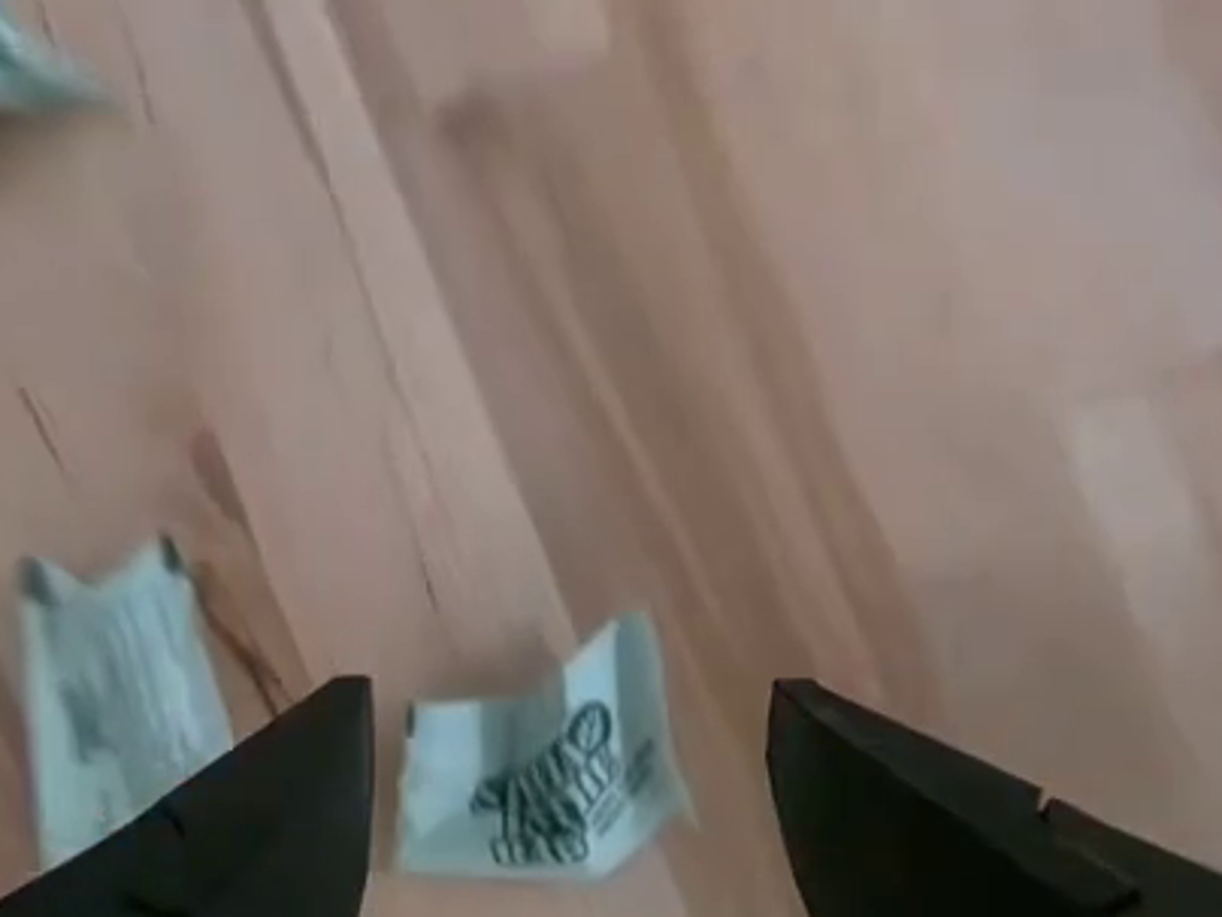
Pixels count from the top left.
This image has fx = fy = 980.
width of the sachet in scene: 3.4 cm
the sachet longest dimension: 5.1 cm
